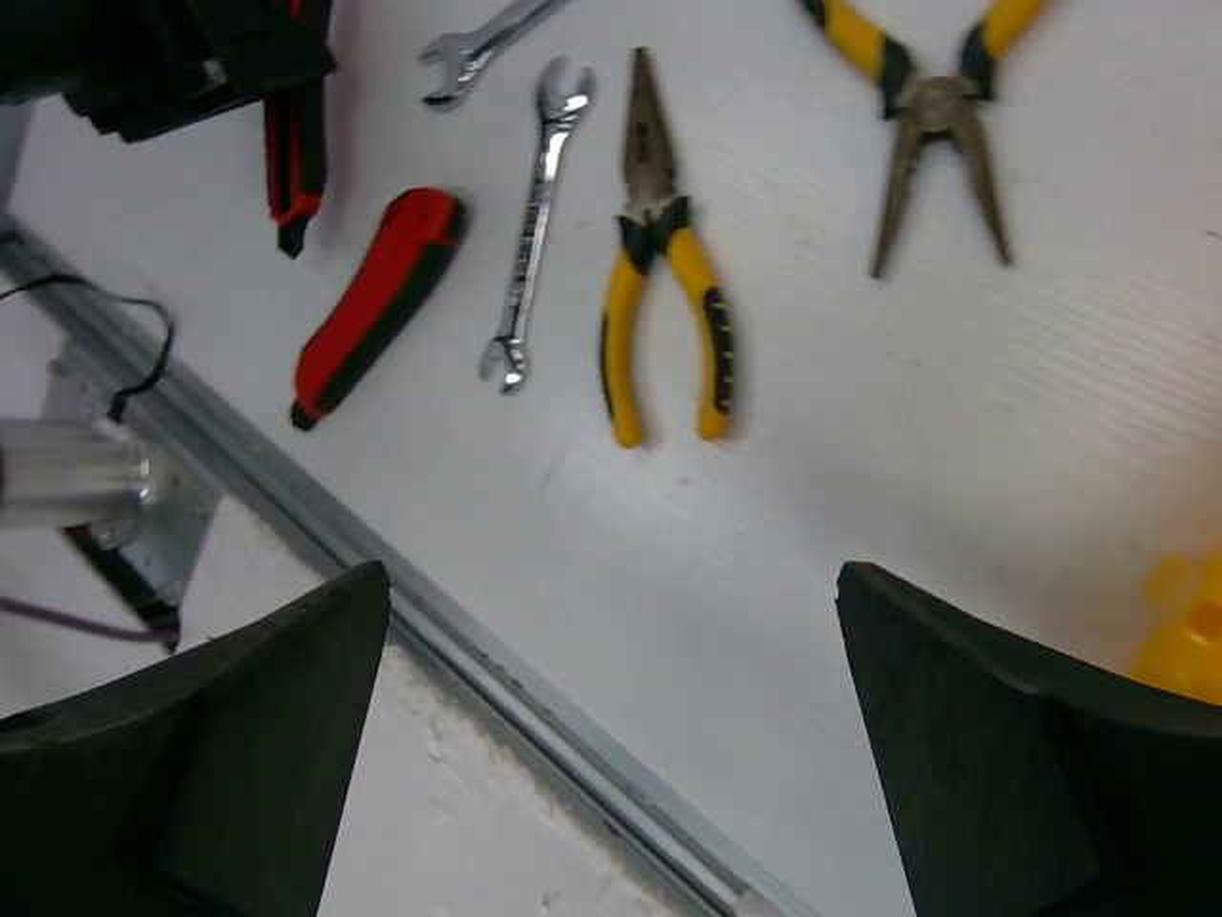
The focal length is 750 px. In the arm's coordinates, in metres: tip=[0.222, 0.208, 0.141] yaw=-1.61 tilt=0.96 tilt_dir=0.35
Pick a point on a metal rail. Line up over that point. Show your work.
Metal rail: pixel (480, 640)
Where the gripper would land: (807, 531)
Offset right in the picture ~ -0.158 m
Offset up in the picture ~ -0.056 m
Picture right, in the arm's axes = (cos(yaw), sin(yaw)) = (cos(-1.61), sin(-1.61)) = (-0.039, -0.999)
Picture up, in the arm's axes = (-sin(yaw), cos(yaw)) = (0.999, -0.039)
Move = offset right * picture right + offset up * picture up = -0.158 * (-0.039, -0.999) + (-0.056) * (0.999, -0.039) = (-0.050, 0.160) m
New position = tip + move = (0.222, 0.208) + (-0.050, 0.160) = (0.172, 0.368) m
Distance to move = sqrt((-0.050)**2 + 0.160**2) = 0.168 m
Lined up before the move (within 0.02 m)? 0.168 >= 0.02, so no
